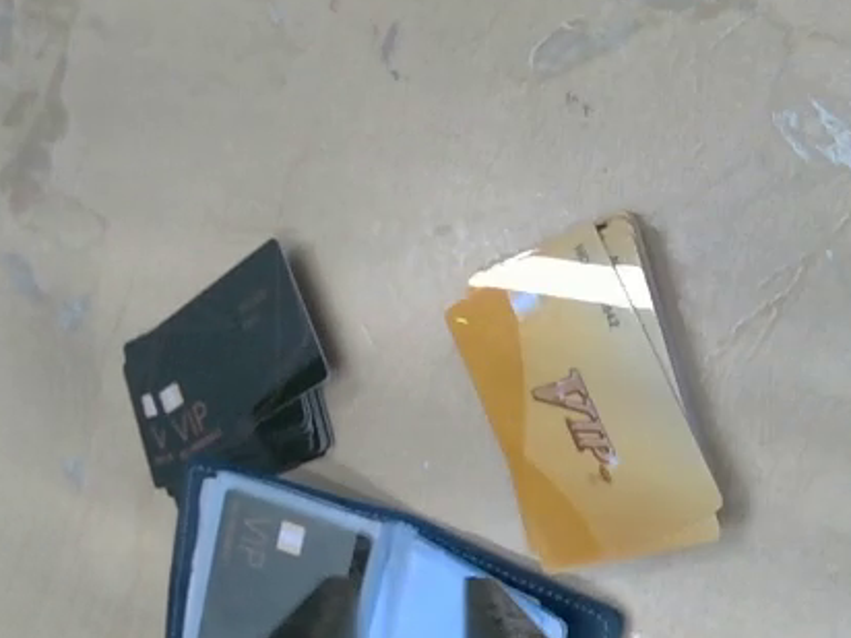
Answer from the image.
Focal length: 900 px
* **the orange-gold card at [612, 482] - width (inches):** 2
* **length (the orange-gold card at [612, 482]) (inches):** 4
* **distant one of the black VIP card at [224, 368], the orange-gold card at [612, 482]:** black VIP card
